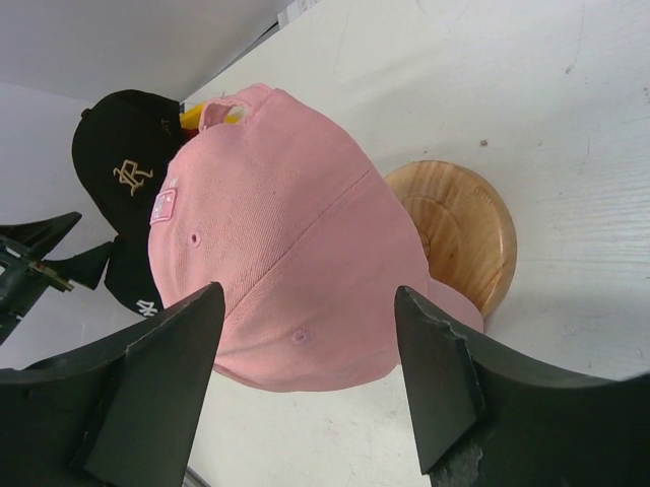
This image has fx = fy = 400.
The wooden stand near <462, 233> sits 12.3 inches from the camera.
The camera is separated from the spot at pixel <79, 133> by 21.6 inches.
The camera sees the spot at pixel <186, 93> at a depth of 30.8 inches.
